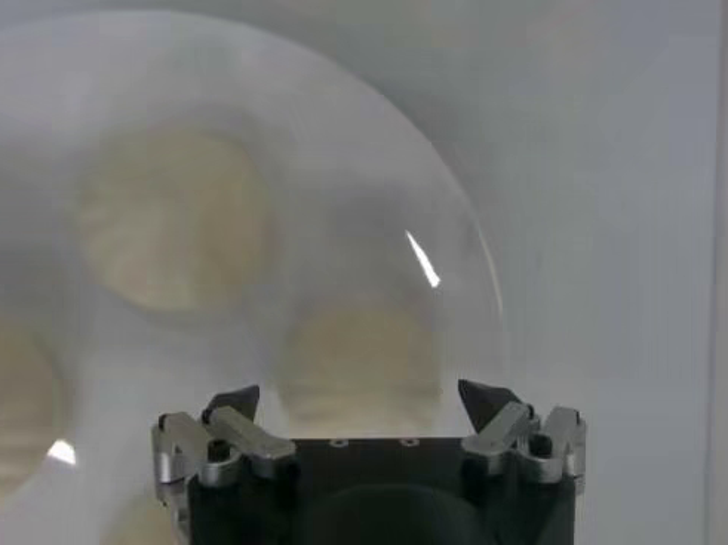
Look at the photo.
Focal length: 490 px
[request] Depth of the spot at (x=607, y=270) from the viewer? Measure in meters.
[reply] 0.310 meters.
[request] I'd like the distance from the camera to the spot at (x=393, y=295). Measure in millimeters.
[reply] 250 millimeters.
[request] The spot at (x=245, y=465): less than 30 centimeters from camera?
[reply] Yes.
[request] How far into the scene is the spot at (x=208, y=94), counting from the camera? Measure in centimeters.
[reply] 21.7 centimeters.
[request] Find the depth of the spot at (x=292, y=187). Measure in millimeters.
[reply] 234 millimeters.
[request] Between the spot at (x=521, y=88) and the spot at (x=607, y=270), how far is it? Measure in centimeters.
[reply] 12.3 centimeters.
